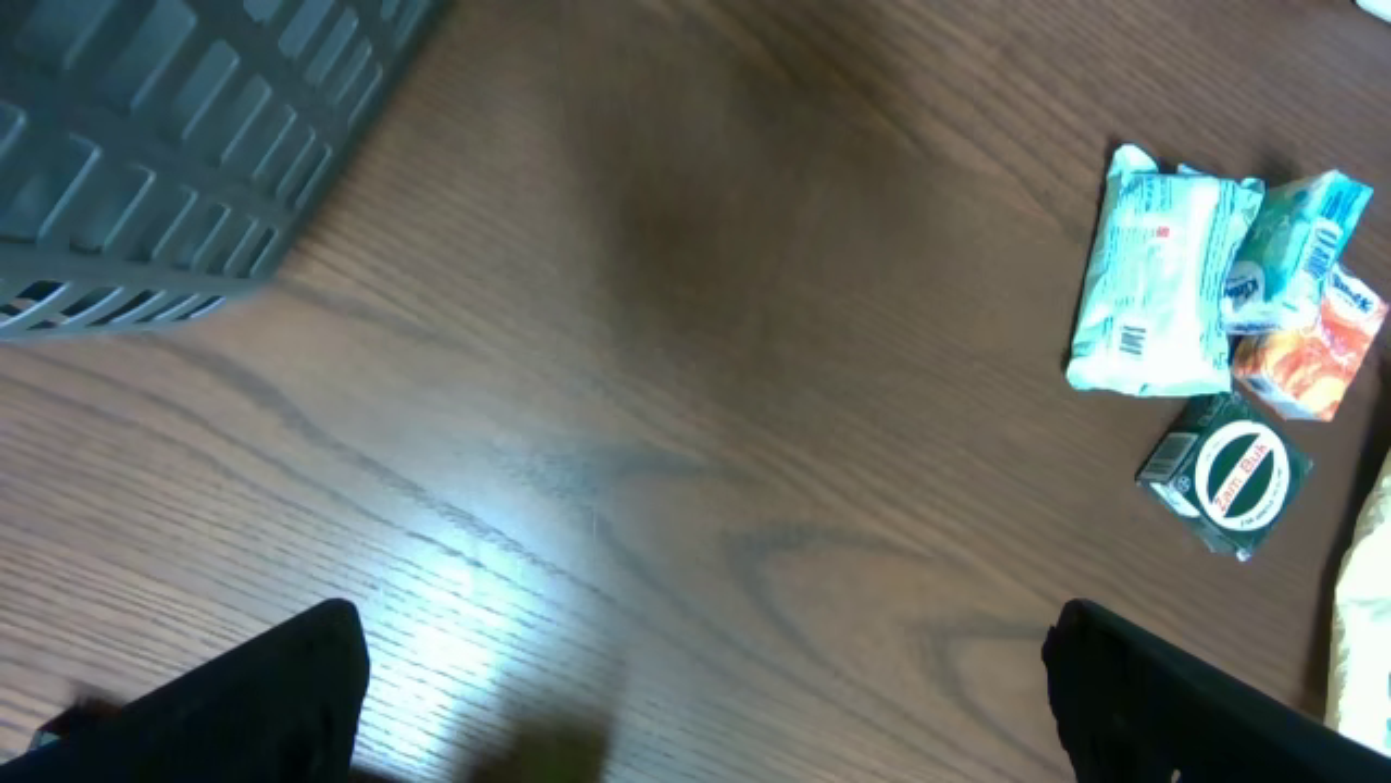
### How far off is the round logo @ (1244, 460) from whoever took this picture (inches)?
14.0 inches

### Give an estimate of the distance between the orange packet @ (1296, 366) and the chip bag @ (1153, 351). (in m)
0.081 meters

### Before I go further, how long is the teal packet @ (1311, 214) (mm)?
79 millimeters

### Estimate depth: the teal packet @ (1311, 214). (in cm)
33.0 centimeters

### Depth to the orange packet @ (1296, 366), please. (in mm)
354 millimeters

